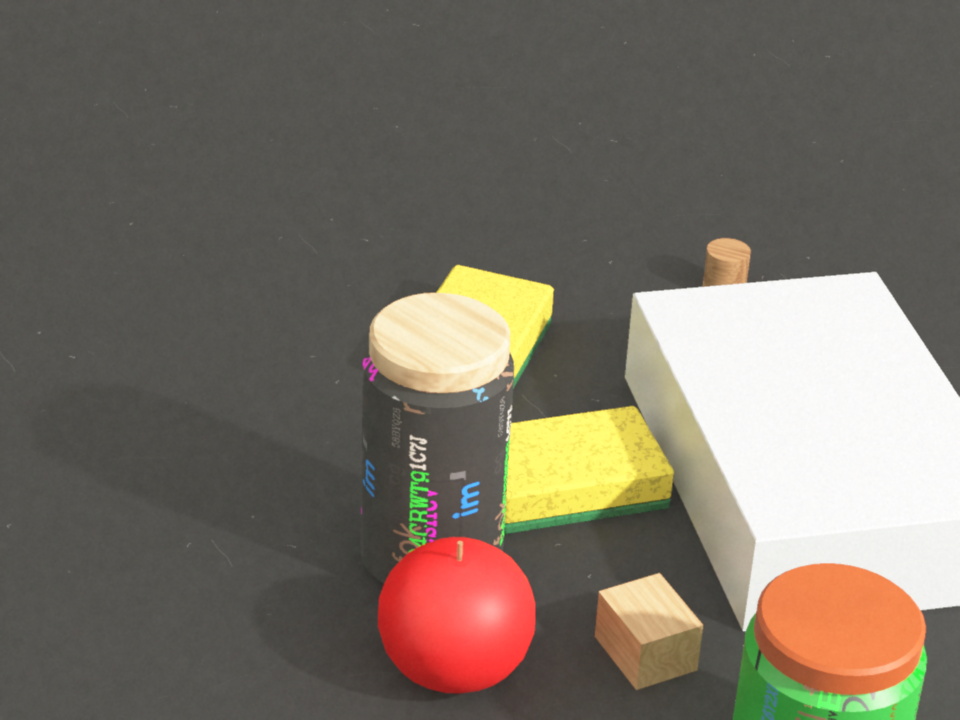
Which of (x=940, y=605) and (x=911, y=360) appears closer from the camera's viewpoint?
(x=940, y=605)

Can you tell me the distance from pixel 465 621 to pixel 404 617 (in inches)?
1.18

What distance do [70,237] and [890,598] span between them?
2.054 feet

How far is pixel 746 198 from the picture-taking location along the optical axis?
147.9cm

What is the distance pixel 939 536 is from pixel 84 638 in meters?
0.427

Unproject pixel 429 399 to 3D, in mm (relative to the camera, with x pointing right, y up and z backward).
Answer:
(-24, -19, -1064)

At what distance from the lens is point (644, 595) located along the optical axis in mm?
1103

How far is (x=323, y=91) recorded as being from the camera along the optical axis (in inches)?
62.01

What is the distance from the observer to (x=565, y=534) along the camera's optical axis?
1185 mm

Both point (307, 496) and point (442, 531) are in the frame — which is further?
point (307, 496)

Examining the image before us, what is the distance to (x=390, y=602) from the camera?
1057mm

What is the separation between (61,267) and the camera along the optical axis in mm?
1376

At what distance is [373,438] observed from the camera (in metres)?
1.094

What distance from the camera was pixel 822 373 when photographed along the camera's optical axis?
1213mm

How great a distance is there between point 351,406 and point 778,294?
0.251 m

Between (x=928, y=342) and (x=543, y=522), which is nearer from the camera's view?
(x=543, y=522)

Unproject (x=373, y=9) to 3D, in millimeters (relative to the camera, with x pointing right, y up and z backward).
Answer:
(-80, 263, -1684)
